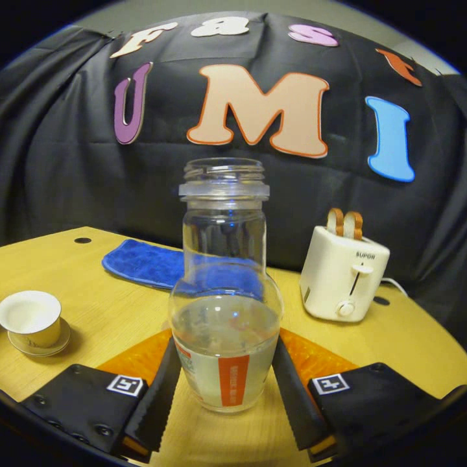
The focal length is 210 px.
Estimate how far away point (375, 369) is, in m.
0.06
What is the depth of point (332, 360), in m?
0.08
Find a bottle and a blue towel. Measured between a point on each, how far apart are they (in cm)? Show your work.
Bottle: pixel (226, 300), depth ~ 8.5 cm
Blue towel: pixel (143, 263), depth ~ 40.2 cm
Offset across the image ~ 17.9 cm
Depth offset = 40.2 - 8.5 = 31.7 cm
Distance = sqrt(offset across the image**2 + depth offset**2) = sqrt(17.9**2 + 31.7**2) = 36.4 cm
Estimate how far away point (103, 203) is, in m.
0.62
